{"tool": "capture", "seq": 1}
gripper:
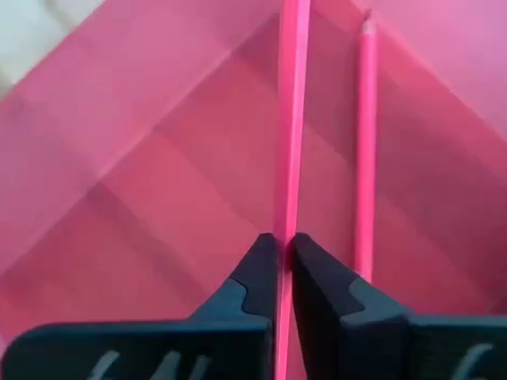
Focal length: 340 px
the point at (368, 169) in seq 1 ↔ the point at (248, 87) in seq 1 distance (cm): 7
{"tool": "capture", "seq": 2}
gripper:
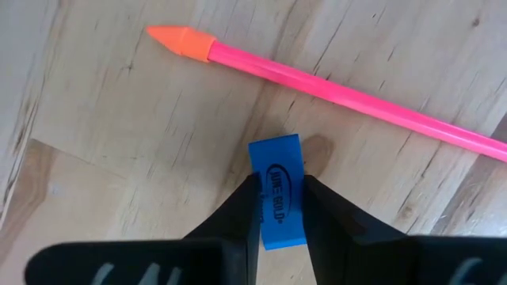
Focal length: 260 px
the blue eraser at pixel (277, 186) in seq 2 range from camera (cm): 9
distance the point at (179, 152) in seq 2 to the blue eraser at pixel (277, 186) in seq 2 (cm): 4
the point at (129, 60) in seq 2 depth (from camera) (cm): 9
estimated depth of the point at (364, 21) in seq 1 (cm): 17
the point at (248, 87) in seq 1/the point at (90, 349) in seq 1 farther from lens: point at (248, 87) in seq 1
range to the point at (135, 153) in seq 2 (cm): 10
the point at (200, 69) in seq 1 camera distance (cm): 17
